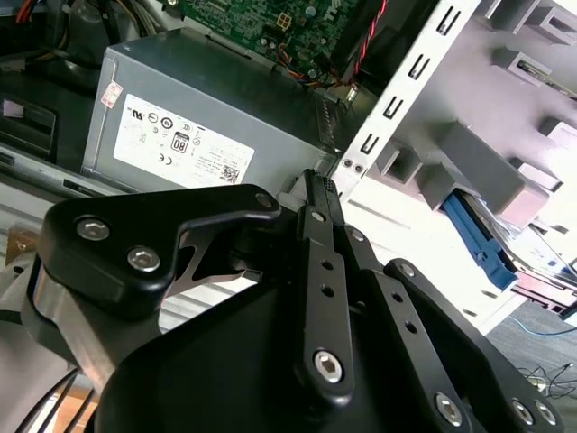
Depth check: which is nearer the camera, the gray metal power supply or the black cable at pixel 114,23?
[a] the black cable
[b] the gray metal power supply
[b]
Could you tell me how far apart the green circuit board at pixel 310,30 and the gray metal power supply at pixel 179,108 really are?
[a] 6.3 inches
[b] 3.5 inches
[a]
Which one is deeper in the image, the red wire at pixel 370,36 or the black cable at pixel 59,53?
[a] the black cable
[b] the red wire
[a]
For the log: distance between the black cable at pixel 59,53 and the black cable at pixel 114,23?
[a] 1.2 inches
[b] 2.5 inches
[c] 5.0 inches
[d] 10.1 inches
[b]
